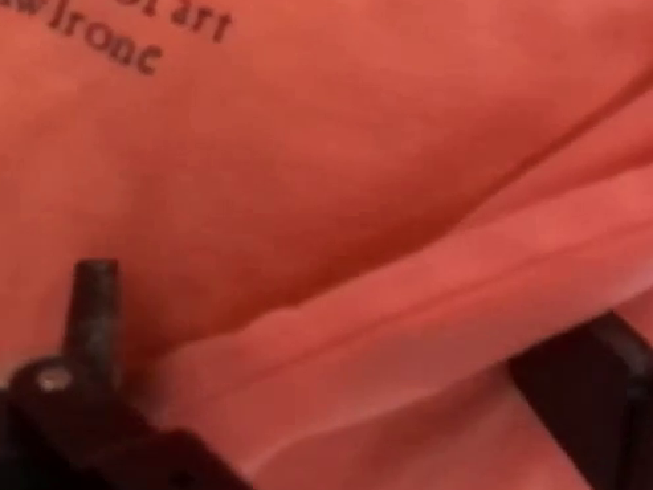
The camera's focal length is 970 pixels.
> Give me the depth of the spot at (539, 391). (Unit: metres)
The spot at (539, 391) sits about 0.164 metres away.
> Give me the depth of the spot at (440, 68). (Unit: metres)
The spot at (440, 68) sits about 0.154 metres away.
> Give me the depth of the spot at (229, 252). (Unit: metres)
The spot at (229, 252) sits about 0.163 metres away.
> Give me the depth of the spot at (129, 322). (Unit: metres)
The spot at (129, 322) sits about 0.164 metres away.
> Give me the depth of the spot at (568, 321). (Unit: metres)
The spot at (568, 321) sits about 0.153 metres away.
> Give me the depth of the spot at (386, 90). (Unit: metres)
The spot at (386, 90) sits about 0.155 metres away.
